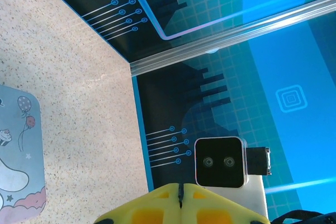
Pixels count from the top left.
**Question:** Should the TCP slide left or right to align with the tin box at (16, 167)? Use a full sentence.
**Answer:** The side of the gripper that the tin box at (16, 167) is on is the left.

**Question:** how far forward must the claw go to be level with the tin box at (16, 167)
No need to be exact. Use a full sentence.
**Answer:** The along-axis distance from the fingertips to the tin box at (16, 167) works out to 9 centimeters.

